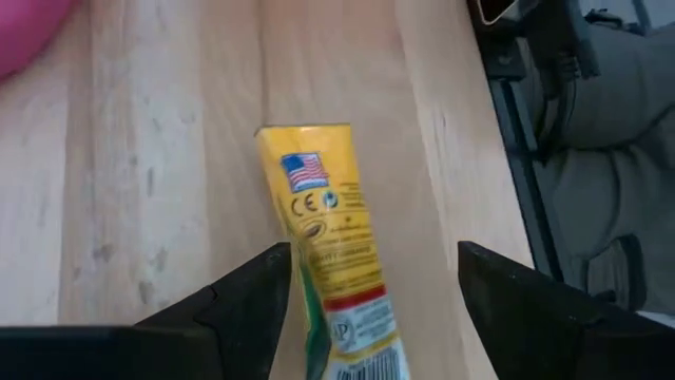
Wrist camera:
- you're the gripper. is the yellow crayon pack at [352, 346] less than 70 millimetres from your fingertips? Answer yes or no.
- yes
